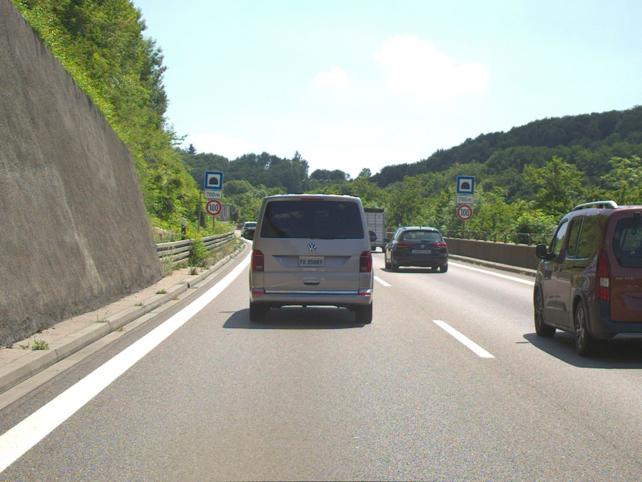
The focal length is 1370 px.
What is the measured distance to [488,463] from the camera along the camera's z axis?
28.6 ft

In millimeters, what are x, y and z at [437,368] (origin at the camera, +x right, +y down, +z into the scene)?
(1224, 1328, 14485)

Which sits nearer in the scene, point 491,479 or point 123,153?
point 491,479

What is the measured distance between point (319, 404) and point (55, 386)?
2530 millimetres

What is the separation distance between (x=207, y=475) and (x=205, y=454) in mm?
800

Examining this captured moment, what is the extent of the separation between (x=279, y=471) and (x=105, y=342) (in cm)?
893

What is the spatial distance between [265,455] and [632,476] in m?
2.34

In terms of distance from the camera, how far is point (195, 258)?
3958 cm

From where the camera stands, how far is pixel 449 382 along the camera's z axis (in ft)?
43.4

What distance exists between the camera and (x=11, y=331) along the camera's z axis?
14.8 metres

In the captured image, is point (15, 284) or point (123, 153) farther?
point (123, 153)

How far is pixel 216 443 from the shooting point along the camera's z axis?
30.6 ft

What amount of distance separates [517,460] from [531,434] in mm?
1136

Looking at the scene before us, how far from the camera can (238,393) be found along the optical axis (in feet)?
39.7

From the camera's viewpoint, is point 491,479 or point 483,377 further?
point 483,377

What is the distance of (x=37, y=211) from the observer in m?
18.0

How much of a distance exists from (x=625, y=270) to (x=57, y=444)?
7613mm

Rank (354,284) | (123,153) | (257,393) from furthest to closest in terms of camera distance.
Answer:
(123,153)
(354,284)
(257,393)

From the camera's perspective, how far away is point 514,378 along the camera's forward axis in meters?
13.8

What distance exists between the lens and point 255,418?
34.7ft

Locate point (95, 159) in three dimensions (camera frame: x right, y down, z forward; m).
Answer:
(-3.97, -1.43, 24.24)

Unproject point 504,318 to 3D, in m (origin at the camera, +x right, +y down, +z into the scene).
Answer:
(3.01, 1.26, 22.56)

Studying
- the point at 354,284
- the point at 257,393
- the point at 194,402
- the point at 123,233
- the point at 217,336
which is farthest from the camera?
the point at 123,233
